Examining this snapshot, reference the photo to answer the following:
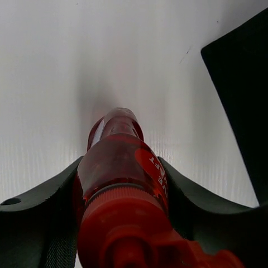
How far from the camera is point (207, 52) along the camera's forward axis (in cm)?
26.0

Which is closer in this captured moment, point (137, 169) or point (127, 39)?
point (137, 169)

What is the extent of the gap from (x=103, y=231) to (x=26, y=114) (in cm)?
21.0

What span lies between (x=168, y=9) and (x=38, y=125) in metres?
0.20

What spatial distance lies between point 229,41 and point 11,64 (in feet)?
0.81

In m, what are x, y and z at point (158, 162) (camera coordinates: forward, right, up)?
(0.110, 0.012, -0.014)

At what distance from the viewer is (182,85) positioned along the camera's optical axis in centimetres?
26.2

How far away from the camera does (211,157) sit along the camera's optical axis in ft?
0.89

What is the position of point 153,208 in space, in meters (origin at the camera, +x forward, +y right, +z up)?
(0.070, 0.006, -0.024)

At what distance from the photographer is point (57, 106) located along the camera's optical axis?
242 millimetres

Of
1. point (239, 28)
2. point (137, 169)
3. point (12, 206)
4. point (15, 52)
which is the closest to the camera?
point (12, 206)

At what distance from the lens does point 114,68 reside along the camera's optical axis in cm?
24.9

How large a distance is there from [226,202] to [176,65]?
21.0cm

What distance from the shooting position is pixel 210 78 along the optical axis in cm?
26.7

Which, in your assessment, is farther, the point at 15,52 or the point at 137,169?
the point at 15,52

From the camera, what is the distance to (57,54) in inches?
9.41

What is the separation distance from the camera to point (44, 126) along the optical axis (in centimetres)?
24.1
